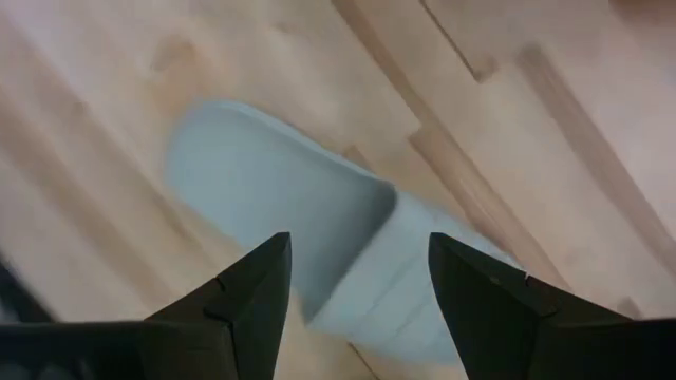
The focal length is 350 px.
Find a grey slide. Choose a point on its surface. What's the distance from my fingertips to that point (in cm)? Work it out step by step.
Where the fingertips would meet: at (369, 246), depth ≈ 10.9 cm
Grey slide: at (261, 181), depth ≈ 24.2 cm
Forward = object depth - fingertip depth = 24.2 - 10.9 = 13.3 cm
Right of the fingertips ≈ -6.3 cm
Down from the fingertips ≈ -2.3 cm
Total distance = √(forward² + right² + down²) = √(13.3² + (-6.3)² + (-2.3)²) = 14.9 cm
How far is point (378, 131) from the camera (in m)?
0.23
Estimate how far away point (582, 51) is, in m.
0.21
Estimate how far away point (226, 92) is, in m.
0.24
